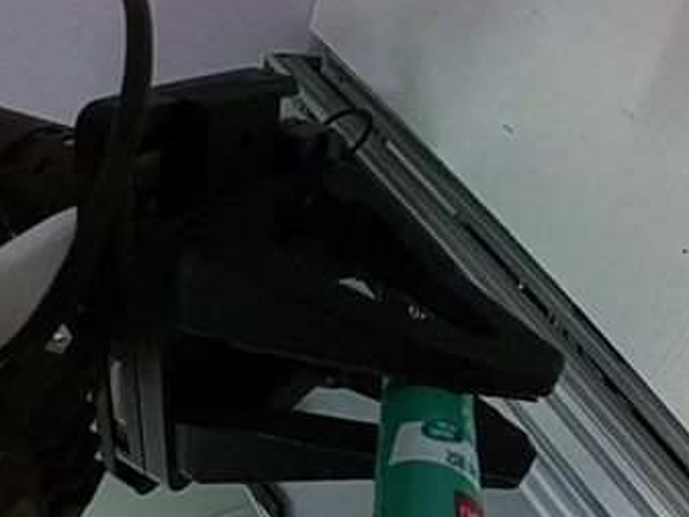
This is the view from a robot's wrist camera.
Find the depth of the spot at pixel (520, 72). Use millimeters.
399 mm
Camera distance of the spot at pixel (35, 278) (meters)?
0.125 m
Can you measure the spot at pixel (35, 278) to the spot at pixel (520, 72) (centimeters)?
33.7 cm
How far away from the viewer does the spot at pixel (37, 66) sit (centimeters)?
51.4 cm
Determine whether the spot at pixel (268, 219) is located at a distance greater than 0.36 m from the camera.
no
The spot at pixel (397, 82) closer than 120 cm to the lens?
yes
